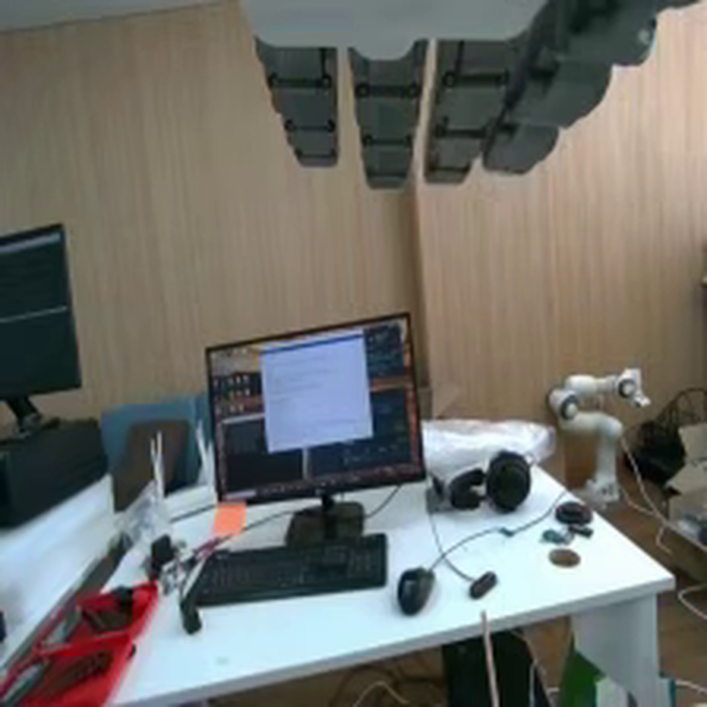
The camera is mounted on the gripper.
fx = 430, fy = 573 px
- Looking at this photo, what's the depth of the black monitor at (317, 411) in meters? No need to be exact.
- ~1.1 m
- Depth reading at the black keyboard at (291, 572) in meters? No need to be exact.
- ~0.9 m
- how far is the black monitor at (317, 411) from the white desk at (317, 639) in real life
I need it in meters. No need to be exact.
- ~0.4 m
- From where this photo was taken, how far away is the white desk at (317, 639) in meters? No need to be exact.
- ~0.8 m
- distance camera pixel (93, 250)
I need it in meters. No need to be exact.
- ~2.5 m
